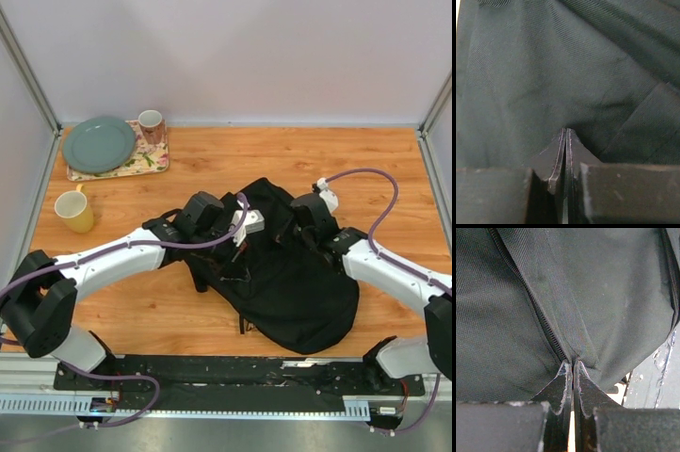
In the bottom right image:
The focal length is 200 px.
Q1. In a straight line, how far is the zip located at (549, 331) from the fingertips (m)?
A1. Approximately 0.035 m

